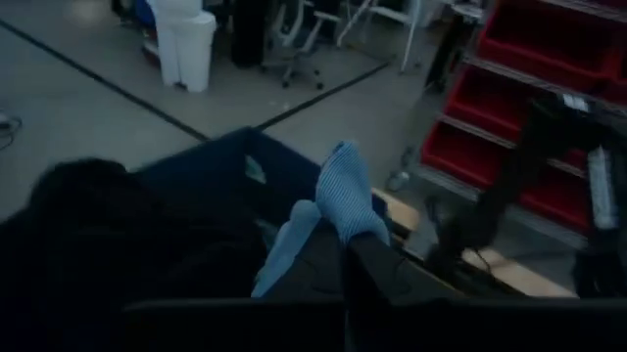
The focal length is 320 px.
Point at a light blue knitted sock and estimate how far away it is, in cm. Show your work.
Position in the image: (343, 189)
Edges: (319, 208), (370, 191)
Span in pixels = sqrt((370 - 319)**2 + (208 - 191)**2) = 54 px
True span ~ 2.0 cm
Distance from the camera = focal length * true span / span in pixels = 320 * 2.0 / 54 = 11.9 cm
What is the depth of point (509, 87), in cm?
160.5
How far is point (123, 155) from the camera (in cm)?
168.5
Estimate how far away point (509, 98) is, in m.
1.626
